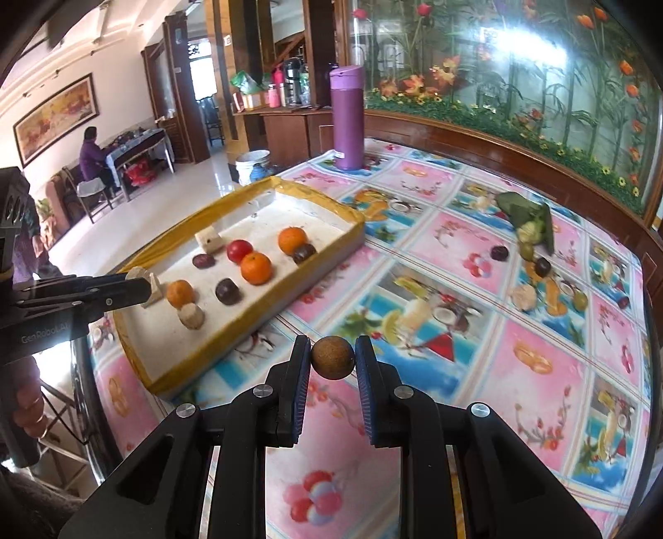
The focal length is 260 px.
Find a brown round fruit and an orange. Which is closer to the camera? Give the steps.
Brown round fruit: at (332, 354), depth ≈ 11.1 cm
Orange: at (256, 266), depth ≈ 26.2 cm
Compare the depths: 11.1 < 26.2
Closer: brown round fruit
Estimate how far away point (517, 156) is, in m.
0.814
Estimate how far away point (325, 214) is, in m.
0.339
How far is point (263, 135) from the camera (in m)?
1.941
